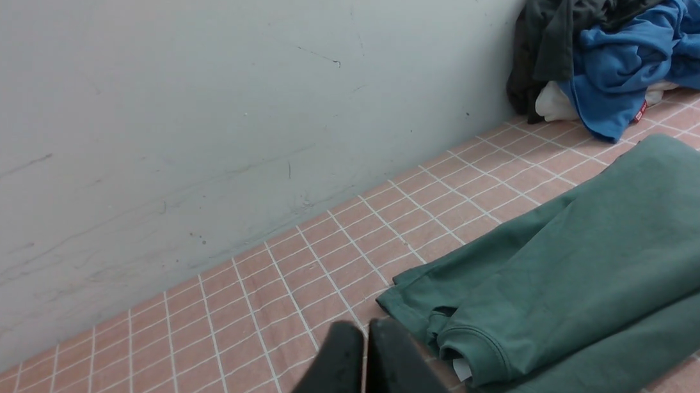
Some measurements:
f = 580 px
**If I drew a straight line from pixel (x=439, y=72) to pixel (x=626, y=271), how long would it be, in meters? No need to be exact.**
0.38

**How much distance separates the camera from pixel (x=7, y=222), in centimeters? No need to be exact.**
61

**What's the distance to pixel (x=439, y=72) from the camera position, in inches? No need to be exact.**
30

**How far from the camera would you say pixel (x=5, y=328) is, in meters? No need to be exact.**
0.66

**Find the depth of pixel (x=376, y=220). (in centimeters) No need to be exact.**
76

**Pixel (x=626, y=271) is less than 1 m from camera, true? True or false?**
true

